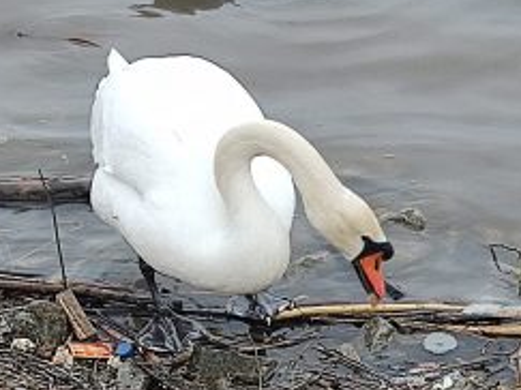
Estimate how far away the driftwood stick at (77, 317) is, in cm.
592.2
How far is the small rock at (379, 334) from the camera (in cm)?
602.9
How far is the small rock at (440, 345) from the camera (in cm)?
598.8
